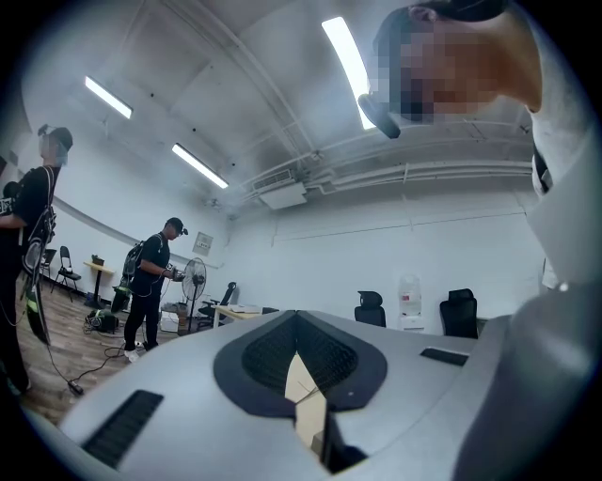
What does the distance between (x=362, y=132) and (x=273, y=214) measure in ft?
8.570

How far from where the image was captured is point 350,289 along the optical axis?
6.705 feet

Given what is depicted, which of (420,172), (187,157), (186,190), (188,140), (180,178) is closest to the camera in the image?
(420,172)

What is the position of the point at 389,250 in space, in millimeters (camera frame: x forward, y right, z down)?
(1959, 1383, 156)

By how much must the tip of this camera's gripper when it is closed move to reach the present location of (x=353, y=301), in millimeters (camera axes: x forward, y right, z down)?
(1848, 794, 864)

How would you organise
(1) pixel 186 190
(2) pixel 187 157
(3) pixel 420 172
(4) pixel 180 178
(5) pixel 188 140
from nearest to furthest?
(3) pixel 420 172, (2) pixel 187 157, (5) pixel 188 140, (4) pixel 180 178, (1) pixel 186 190

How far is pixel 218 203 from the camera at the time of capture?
360.2cm

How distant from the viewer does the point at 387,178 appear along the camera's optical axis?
1898 mm

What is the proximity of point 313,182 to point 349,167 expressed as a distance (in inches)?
37.30

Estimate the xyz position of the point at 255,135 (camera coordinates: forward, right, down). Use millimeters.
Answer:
(2119, -787, -1862)

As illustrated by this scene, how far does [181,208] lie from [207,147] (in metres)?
1.719

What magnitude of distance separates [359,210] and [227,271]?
357.7 centimetres

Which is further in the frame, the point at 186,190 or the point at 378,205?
the point at 186,190

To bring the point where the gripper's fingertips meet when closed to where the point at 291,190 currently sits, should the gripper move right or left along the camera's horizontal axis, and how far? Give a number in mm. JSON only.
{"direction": "left", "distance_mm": 171}

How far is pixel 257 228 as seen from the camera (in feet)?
11.832

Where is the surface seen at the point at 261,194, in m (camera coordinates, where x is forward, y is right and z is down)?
(2.813, -0.785, -0.945)

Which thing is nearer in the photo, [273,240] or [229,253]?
[273,240]

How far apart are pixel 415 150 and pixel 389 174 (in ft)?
3.338

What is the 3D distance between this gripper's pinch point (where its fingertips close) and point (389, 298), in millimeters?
2194

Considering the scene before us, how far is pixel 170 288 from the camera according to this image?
8.557 feet

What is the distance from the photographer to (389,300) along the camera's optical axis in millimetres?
1717

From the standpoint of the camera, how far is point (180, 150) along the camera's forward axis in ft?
5.447

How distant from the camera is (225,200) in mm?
3596

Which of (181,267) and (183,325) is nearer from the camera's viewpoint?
(183,325)

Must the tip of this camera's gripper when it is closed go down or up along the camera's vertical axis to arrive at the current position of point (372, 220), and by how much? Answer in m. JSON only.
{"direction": "up", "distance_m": 0.396}

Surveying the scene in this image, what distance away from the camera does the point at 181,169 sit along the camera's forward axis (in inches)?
100.85

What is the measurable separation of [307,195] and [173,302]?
13.372 ft
